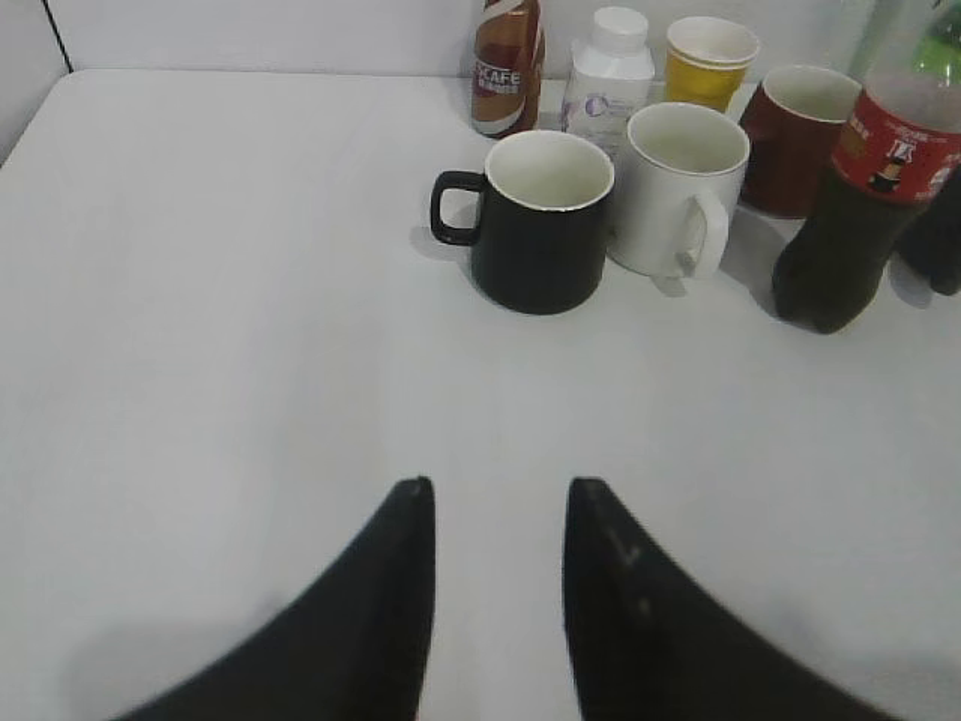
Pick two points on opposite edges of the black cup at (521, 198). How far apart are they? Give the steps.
Actual size ≈ 11.1 cm
Endpoints: (507, 306), (531, 131)
Size in the image = √((531 - 507)² + (306 - 131)²) = 177 px
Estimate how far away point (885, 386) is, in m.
0.458
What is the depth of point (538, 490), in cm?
39.5
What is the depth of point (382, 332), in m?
0.463
